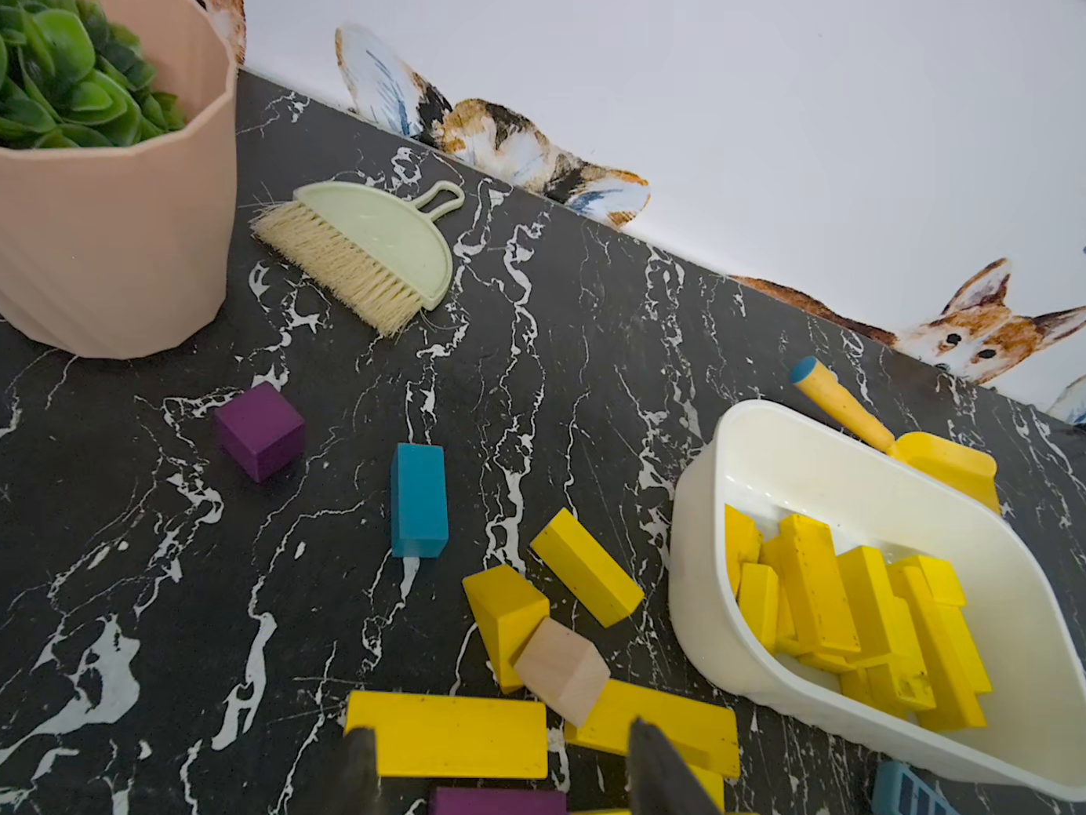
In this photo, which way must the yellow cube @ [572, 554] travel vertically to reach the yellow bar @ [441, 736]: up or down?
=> down
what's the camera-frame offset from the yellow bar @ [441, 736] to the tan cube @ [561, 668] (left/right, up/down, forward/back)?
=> right 5.2cm, up 2.4cm and forward 0.8cm
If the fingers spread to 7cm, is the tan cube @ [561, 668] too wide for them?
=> no
